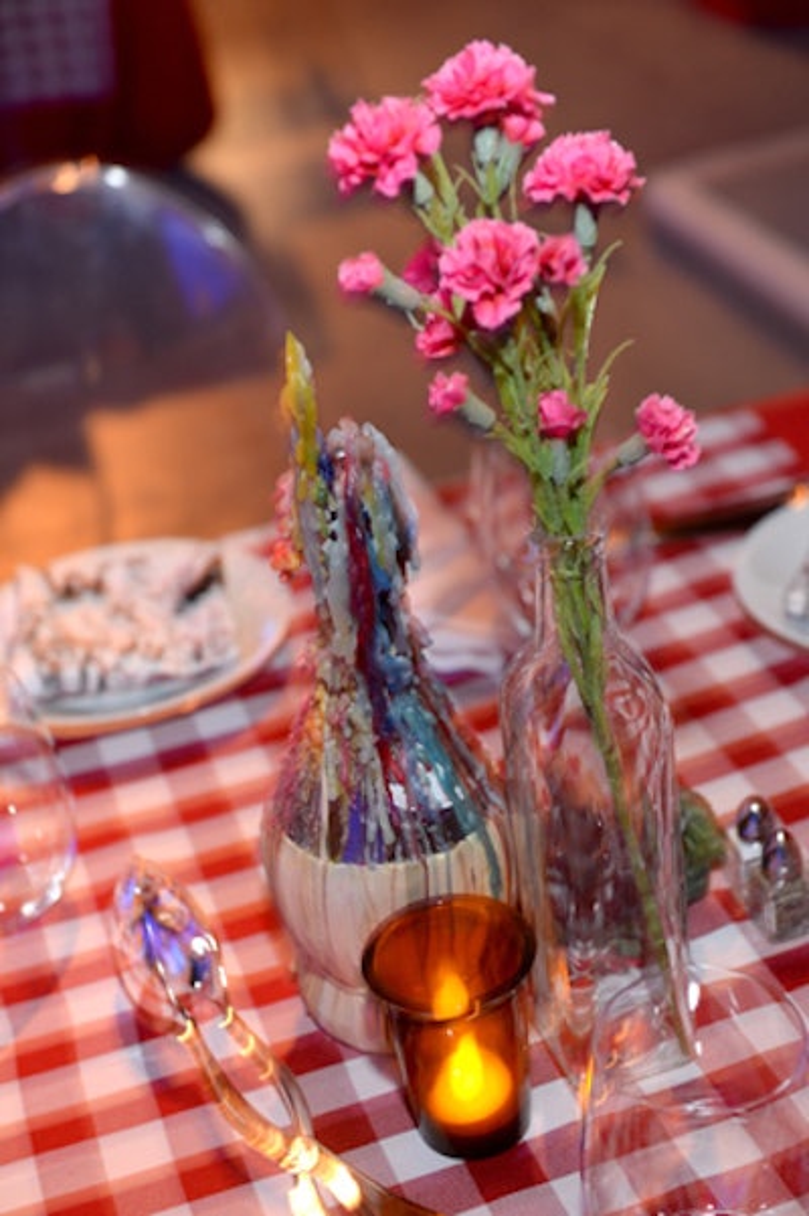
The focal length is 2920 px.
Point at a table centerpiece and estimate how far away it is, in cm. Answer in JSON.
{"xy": [547, 429], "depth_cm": 124.4}
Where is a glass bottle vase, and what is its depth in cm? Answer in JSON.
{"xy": [591, 802], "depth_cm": 135.0}
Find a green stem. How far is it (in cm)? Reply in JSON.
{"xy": [593, 701], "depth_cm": 131.3}
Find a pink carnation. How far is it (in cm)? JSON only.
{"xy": [490, 92], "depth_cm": 126.1}
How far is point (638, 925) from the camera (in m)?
1.39
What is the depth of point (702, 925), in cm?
146.1
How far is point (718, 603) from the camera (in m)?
1.74
